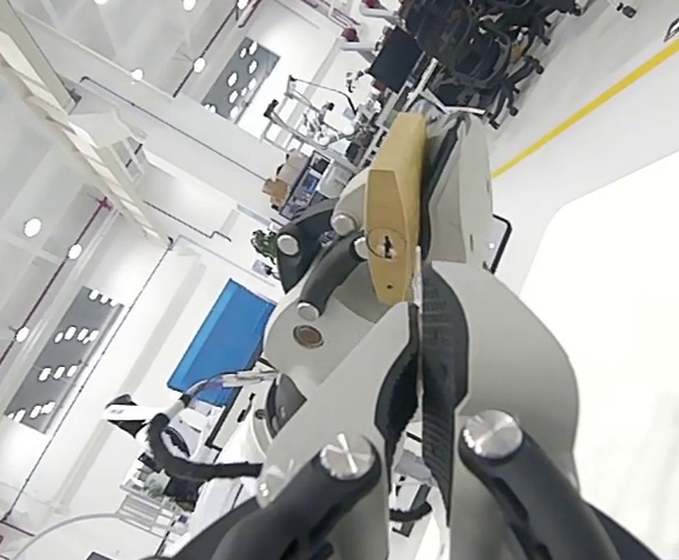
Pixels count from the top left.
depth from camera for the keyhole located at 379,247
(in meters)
~0.200 m
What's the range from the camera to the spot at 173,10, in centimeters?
~706.9 cm
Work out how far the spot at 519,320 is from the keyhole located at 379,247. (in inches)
~3.4 in
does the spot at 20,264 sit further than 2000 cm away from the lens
no
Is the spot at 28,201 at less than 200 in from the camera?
no
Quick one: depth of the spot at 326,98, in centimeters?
~710.2 cm
